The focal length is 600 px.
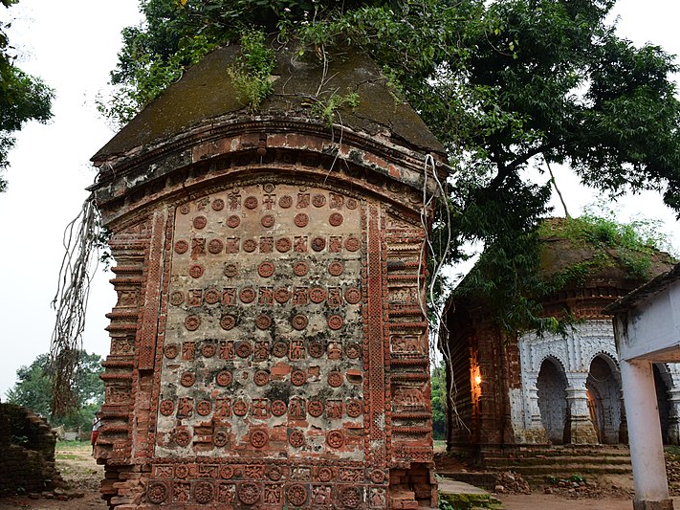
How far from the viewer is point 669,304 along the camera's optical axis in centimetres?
812

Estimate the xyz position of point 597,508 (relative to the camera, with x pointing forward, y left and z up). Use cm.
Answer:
(1091, -463, -456)

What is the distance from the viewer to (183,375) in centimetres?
553

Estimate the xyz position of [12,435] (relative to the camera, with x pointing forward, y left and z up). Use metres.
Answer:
(12.30, 6.67, -3.68)

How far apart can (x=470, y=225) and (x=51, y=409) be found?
7.66m

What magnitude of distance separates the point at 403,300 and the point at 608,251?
12.0 meters

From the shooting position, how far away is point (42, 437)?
1246 centimetres

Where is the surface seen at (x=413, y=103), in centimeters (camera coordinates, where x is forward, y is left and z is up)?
(837, -102, 209)

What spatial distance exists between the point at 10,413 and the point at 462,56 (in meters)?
11.1

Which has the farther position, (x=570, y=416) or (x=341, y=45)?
(x=570, y=416)

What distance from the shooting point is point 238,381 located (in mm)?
5461

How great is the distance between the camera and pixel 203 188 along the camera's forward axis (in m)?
6.10

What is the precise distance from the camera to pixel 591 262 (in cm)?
1506

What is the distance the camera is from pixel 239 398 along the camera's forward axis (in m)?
5.41

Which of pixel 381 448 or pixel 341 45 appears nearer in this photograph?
pixel 381 448

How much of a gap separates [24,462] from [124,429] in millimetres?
7413

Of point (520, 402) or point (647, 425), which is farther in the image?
point (520, 402)

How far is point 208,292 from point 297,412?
144 cm

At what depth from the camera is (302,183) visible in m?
6.03

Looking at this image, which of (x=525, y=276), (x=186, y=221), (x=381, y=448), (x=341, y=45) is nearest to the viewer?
(x=381, y=448)

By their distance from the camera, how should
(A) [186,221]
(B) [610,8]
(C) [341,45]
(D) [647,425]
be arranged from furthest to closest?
(B) [610,8] → (D) [647,425] → (C) [341,45] → (A) [186,221]

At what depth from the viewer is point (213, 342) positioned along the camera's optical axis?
561 cm

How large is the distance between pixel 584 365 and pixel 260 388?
11.4 m
